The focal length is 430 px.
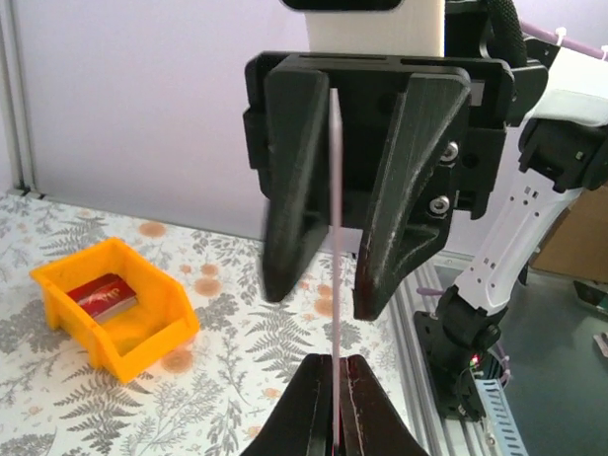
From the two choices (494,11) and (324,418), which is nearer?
(324,418)

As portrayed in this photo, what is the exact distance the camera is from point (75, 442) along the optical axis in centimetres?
46.5

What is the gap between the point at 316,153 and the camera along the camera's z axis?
125mm

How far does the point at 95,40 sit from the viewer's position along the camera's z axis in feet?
2.306

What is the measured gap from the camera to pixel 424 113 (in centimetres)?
12.4

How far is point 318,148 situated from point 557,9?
729 mm

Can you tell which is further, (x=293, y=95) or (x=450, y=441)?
(x=450, y=441)

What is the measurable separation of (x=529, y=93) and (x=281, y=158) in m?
0.184

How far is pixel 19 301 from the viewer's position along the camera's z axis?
598 millimetres

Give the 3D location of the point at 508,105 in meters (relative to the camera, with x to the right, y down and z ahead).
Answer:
(0.077, -0.046, 0.155)

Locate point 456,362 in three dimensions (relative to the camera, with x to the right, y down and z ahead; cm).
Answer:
(22.7, 20.0, 62.2)

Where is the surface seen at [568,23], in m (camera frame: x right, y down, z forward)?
(0.426, -0.330, 0.656)

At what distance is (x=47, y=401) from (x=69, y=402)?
2.3cm

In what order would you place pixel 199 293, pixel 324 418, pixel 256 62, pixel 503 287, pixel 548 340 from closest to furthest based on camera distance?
pixel 324 418 < pixel 256 62 < pixel 503 287 < pixel 199 293 < pixel 548 340

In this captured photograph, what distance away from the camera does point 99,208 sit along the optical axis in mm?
872

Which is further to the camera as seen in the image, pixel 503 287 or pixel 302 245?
pixel 503 287

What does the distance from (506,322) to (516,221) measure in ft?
1.154

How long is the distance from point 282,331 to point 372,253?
57.3cm

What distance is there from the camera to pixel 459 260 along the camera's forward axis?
0.919 meters

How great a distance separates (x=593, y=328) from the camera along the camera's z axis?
816 millimetres

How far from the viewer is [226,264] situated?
2.466 ft

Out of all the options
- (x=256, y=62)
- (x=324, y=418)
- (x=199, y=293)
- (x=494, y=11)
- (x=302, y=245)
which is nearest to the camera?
(x=324, y=418)

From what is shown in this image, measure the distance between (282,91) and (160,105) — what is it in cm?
69.0
